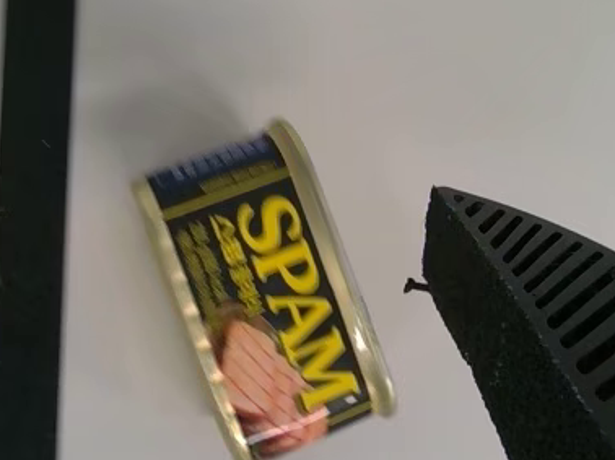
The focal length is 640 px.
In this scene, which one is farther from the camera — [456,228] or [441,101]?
[441,101]

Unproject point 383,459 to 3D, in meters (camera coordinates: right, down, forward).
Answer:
(0.028, 0.087, 0.247)

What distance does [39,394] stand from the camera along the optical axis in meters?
0.207

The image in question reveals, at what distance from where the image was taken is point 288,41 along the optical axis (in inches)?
9.52

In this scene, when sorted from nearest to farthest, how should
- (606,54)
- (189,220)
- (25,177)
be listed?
(189,220), (25,177), (606,54)

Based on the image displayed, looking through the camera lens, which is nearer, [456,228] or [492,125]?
[456,228]

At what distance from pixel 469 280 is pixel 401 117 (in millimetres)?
159

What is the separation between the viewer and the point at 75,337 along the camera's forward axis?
212mm

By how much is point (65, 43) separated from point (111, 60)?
17mm

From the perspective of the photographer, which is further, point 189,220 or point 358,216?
point 358,216

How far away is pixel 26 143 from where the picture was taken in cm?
20.9

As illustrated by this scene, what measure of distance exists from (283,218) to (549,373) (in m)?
0.106

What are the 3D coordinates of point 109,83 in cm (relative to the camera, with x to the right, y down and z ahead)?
(-7.0, -5.2, 21.9)

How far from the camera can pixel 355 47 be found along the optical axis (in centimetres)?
25.1

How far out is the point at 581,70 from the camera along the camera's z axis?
0.939ft

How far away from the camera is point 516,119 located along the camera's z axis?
27.4 cm

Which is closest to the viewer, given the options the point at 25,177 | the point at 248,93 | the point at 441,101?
the point at 25,177

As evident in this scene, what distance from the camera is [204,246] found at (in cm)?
17.4

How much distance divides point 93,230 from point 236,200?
0.220ft

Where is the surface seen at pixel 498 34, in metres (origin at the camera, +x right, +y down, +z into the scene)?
(0.080, -0.082, 0.273)

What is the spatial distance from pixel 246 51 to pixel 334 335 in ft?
0.376

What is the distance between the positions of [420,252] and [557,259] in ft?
0.526

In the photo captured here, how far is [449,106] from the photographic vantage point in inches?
10.38
